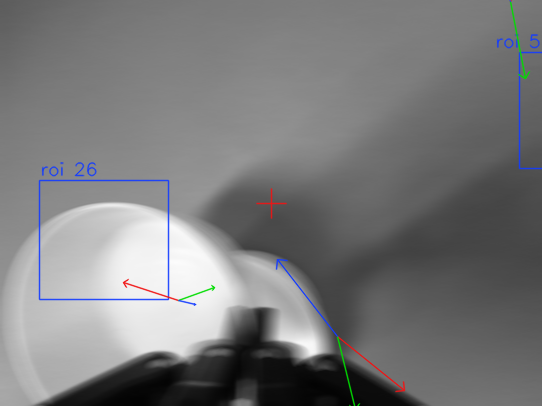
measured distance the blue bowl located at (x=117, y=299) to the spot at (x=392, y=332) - 18.0 cm
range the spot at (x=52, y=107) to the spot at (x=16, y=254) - 13.9 cm
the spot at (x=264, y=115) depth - 23.4 cm
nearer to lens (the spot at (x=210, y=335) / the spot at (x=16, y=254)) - The spot at (x=210, y=335)
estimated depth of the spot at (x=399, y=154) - 21.6 cm
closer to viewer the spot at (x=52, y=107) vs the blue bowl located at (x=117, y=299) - The blue bowl located at (x=117, y=299)
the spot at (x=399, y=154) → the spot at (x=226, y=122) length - 12.0 cm
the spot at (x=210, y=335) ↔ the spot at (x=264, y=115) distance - 14.6 cm
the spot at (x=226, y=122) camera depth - 24.2 cm
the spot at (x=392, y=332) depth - 23.2 cm
